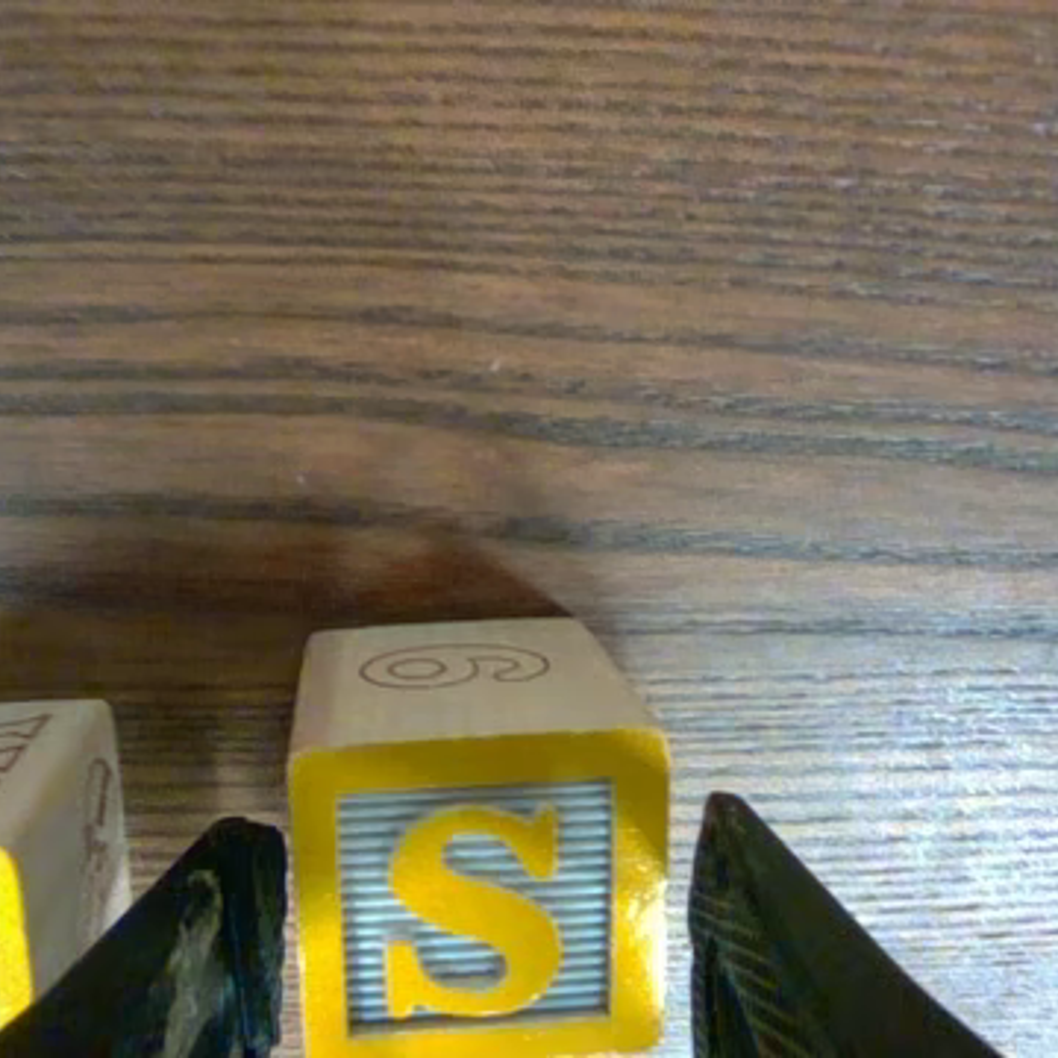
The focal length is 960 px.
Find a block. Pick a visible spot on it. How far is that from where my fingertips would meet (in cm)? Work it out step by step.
Where the fingertips would meet: at (444, 869), depth ~ 9.5 cm
Block: at (474, 745), depth ~ 7.6 cm
Forward = object depth - fingertip depth = 7.6 - 9.5 = -1.9 cm
Right of the fingertips ~ 0.3 cm
Down from the fingertips ~ -1.7 cm
Distance = sqrt(forward**2 + right**2 + down**2) = sqrt((-1.9)**2 + 0.3**2 + (-1.7)**2) = 2.6 cm
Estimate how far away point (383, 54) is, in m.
0.093
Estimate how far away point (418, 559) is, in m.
0.103
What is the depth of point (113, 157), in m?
0.093
